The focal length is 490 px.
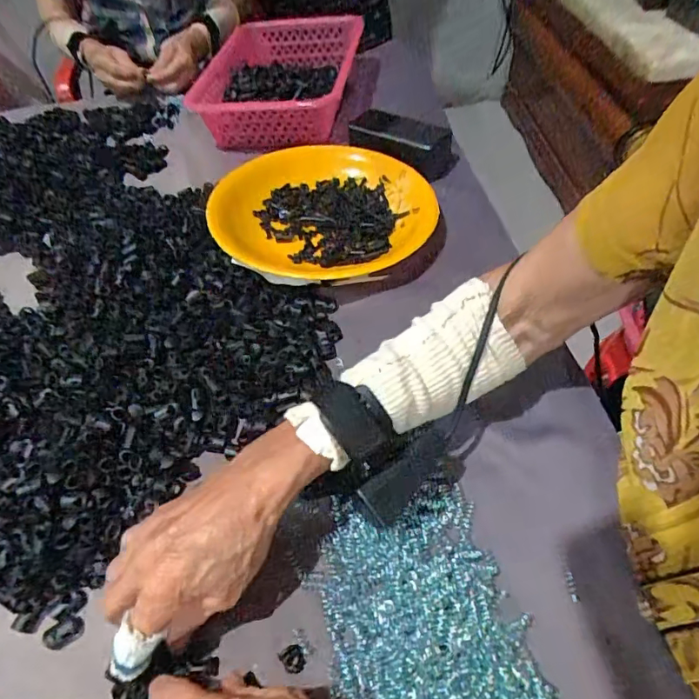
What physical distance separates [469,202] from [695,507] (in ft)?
1.331

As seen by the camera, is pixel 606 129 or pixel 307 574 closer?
pixel 307 574

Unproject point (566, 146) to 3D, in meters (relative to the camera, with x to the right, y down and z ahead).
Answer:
(0.645, -0.603, 1.466)

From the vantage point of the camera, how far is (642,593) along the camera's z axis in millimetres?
265

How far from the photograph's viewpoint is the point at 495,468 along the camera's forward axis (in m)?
0.369

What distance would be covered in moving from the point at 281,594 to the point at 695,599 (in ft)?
0.781

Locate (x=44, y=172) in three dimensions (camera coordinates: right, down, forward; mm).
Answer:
(-408, -237, 660)

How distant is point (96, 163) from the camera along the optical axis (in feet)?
2.275

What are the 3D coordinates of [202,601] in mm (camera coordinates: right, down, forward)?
(-84, 143, 280)

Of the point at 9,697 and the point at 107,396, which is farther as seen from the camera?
the point at 107,396

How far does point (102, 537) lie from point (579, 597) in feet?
1.070

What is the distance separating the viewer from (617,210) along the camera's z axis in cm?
25.3

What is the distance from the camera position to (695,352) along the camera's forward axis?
249 millimetres

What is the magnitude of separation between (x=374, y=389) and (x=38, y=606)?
0.272 m

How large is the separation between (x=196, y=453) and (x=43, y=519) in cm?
11.3

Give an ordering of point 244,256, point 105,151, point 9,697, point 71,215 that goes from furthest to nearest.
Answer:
point 105,151 > point 71,215 > point 244,256 > point 9,697

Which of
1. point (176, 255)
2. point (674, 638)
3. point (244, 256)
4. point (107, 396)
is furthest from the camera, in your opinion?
point (176, 255)

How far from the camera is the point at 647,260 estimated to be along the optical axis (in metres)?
0.254

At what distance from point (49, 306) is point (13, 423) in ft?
0.507

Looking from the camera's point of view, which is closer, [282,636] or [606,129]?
[282,636]

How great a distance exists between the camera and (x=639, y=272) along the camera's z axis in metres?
0.264

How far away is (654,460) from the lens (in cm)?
26.9

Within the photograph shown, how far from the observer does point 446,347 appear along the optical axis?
324 millimetres
